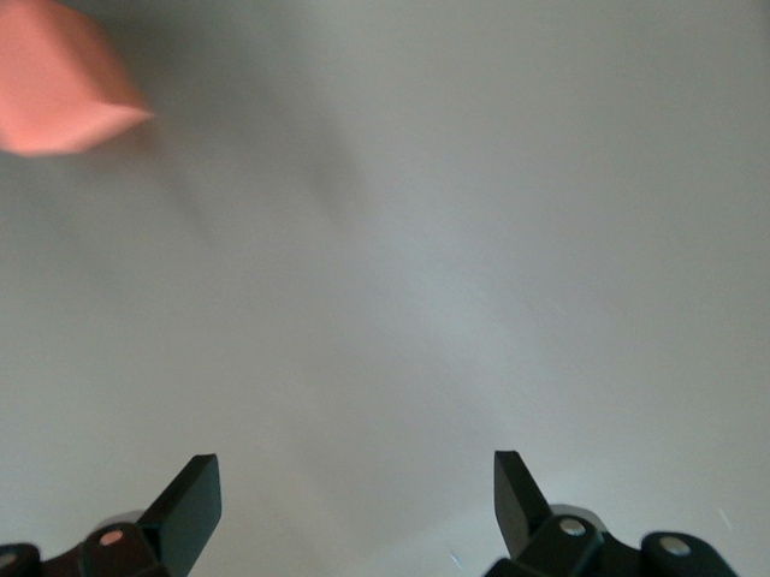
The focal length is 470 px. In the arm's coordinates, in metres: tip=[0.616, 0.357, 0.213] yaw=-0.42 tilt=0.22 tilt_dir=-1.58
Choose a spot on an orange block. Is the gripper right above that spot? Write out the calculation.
Orange block: pixel (54, 77)
Going straight down, the gripper lands at: (346, 282)
Error right in the image ≈ -0.149 m
Error up in the image ≈ 0.142 m
Image right, in the arm's axes = (cos(yaw), sin(yaw)) = (cos(-0.42), sin(-0.42)) = (0.913, -0.408)
Image up, in the arm's axes = (-sin(yaw), cos(yaw)) = (0.408, 0.913)
Move = error right × image right + error up × image up = -0.149 × (0.913, -0.408) + 0.142 × (0.408, 0.913) = (-0.078, 0.190) m
New position = tip + move = (0.616, 0.357) + (-0.078, 0.190) = (0.538, 0.547) m
Length of the move = √((-0.078)² + 0.190²) = 0.205 m
Lined up (within 0.02 m)? 0.205 ≥ 0.02, so no
